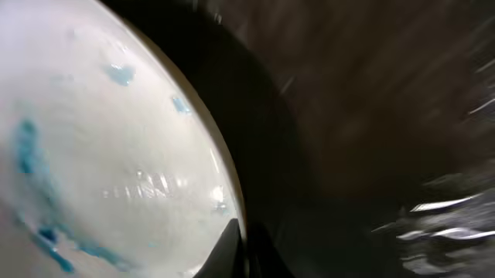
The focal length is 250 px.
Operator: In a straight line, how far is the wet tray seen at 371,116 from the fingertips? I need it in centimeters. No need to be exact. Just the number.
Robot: 6
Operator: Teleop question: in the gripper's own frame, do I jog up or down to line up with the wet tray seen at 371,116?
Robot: up
